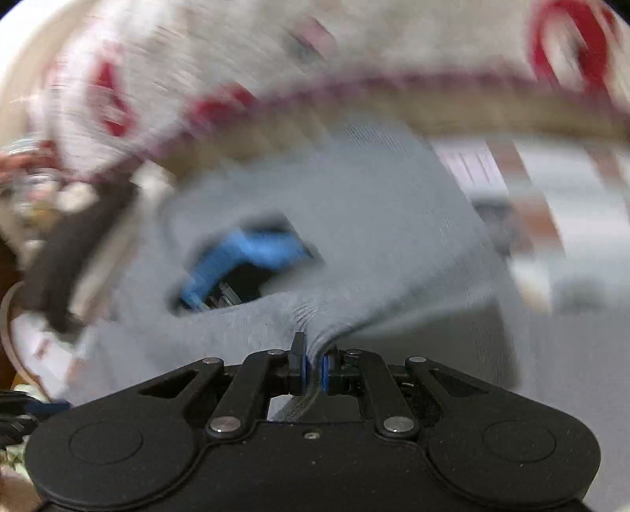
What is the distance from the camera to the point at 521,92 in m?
0.313

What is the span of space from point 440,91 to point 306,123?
247mm

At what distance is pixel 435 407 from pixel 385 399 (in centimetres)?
1.4

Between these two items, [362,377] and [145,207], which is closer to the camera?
[362,377]

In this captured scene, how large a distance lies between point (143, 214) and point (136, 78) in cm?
30.5

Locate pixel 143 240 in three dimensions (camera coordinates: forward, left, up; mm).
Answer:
(526, 339, 70)

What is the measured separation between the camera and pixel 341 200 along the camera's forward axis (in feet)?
1.194

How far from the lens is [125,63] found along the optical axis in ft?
1.333

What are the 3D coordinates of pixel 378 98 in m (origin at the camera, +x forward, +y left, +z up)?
(0.412, -0.113, 0.293)

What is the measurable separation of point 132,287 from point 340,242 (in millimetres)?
359

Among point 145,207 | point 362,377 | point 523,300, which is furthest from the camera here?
point 145,207

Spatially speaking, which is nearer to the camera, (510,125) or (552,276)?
(552,276)

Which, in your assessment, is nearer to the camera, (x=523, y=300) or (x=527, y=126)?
(x=523, y=300)

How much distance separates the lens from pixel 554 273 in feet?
0.643

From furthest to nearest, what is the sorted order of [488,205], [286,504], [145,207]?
[145,207]
[488,205]
[286,504]

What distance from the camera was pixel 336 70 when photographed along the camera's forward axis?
1.274 ft

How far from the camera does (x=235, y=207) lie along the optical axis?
17.90 inches

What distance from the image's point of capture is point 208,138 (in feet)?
1.807

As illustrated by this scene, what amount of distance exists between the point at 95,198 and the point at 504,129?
3.249ft

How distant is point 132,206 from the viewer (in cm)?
50.4

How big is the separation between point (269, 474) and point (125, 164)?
34.02 inches

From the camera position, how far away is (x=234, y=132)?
1.745 feet

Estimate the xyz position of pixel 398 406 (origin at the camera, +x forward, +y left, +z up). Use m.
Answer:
(0.064, -0.021, -0.032)
